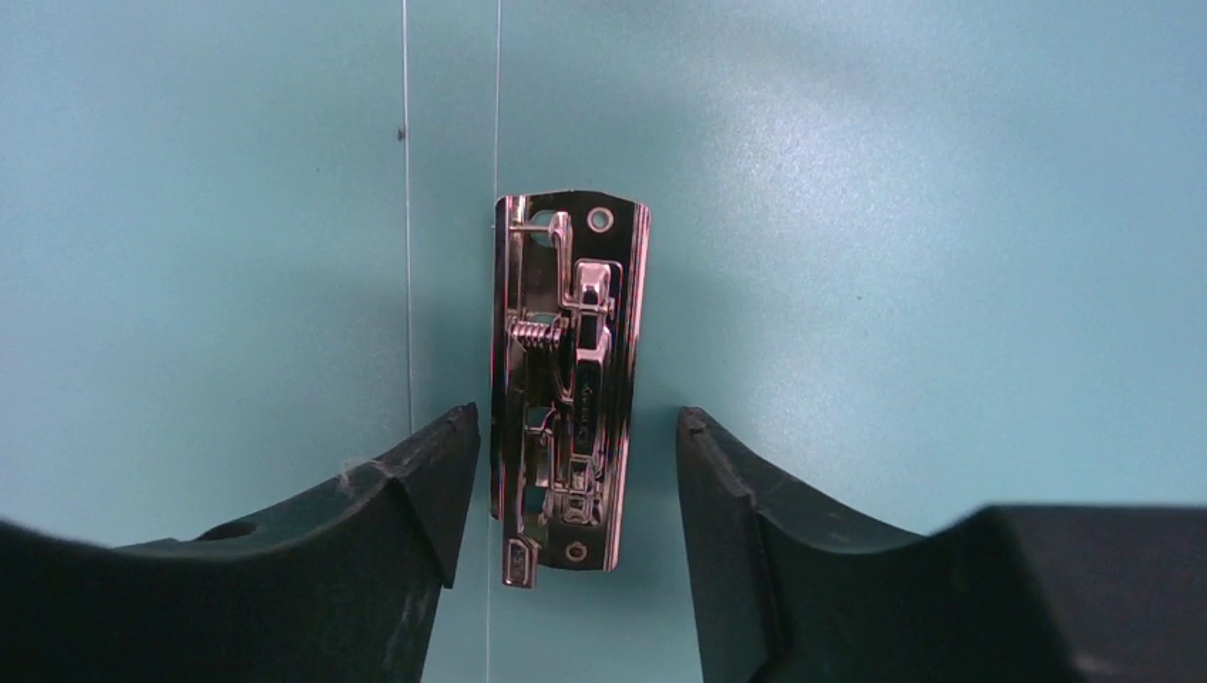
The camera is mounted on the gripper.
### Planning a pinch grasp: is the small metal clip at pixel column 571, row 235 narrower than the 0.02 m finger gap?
No.

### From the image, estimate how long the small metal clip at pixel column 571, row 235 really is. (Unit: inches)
around 3.9 in

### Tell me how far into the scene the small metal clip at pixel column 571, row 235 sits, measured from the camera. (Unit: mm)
141 mm.

